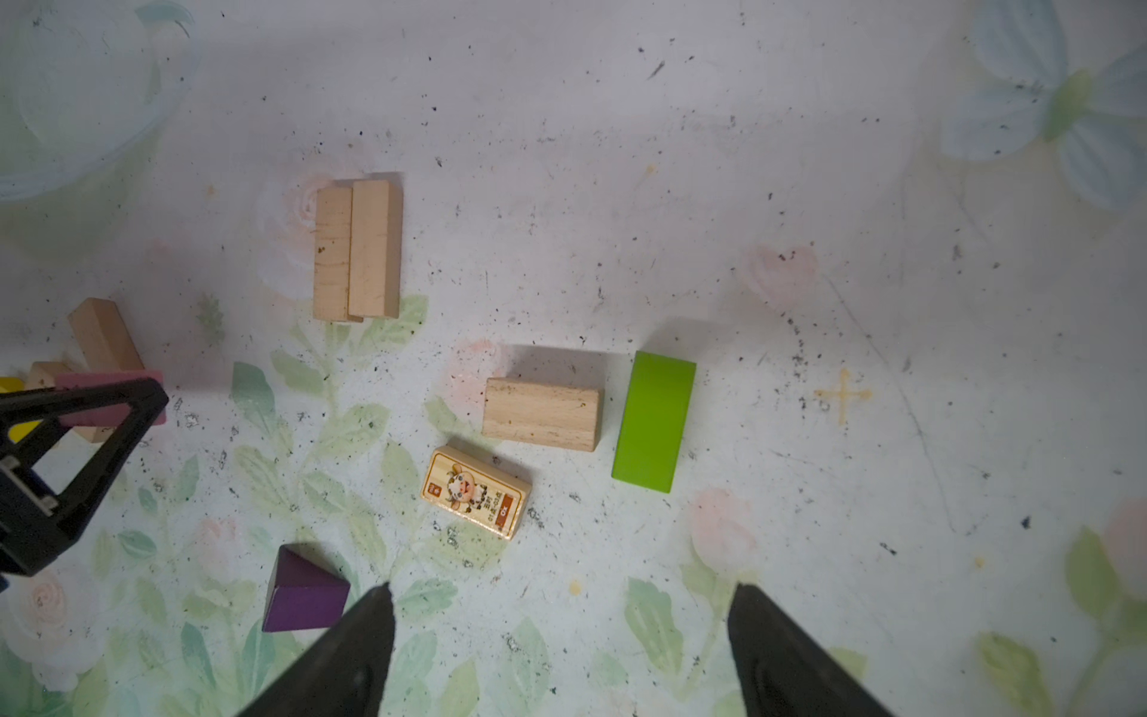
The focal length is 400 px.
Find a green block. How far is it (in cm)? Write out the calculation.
Position in the image: (659, 382)
Edges: (640, 485), (666, 357)
Span in the image = √((666 - 640)² + (485 - 357)²) = 131 px
True span ≈ 5.9 cm
Distance = focal length × true span / span in the image = 400 × 5.9 / 131 = 18.0 cm
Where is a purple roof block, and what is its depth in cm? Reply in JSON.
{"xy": [308, 593], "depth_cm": 24.6}
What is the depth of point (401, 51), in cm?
24.9
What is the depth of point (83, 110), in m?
0.300
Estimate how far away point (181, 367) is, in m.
0.286
